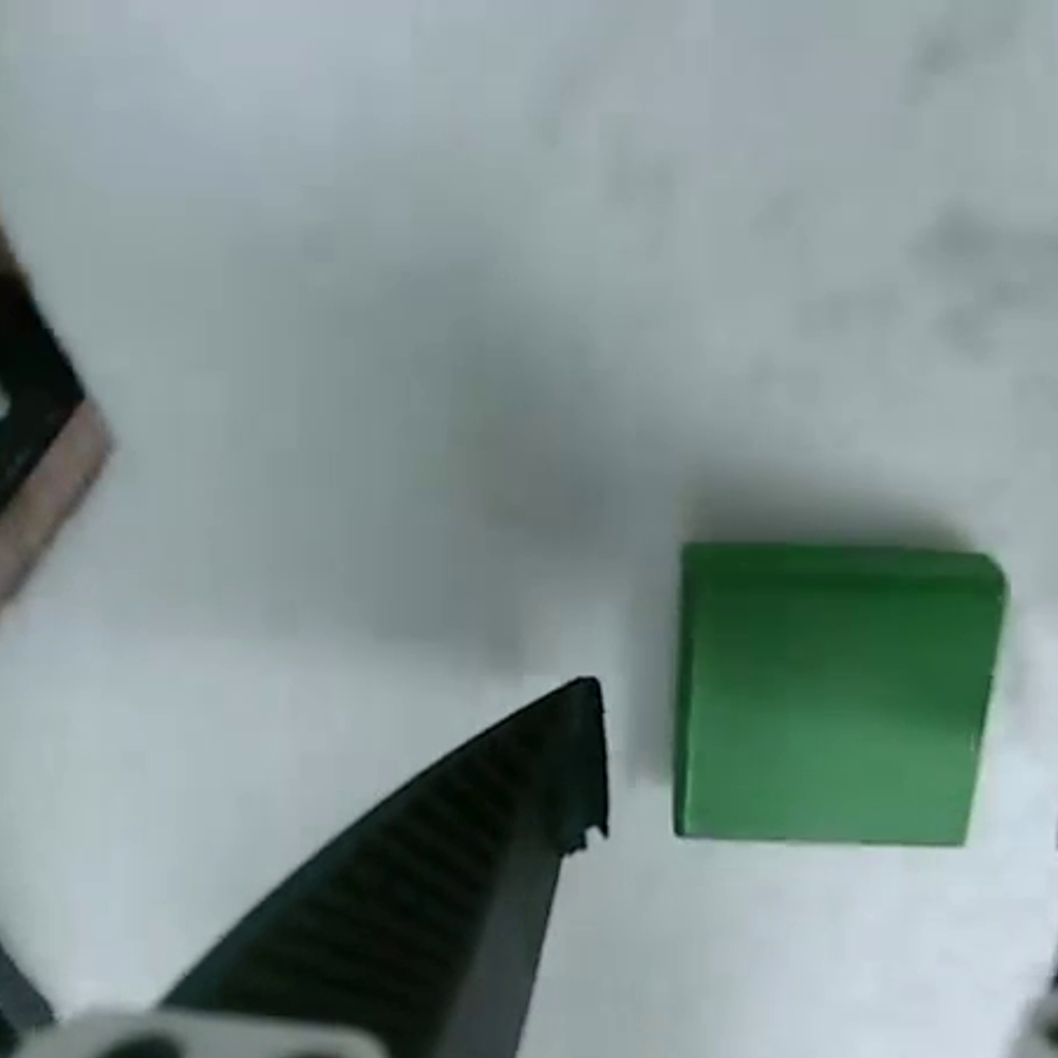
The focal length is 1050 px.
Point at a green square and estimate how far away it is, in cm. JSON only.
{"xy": [833, 690], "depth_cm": 11.8}
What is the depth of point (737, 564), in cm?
11.5
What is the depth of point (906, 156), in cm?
10.5
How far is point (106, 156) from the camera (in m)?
0.104
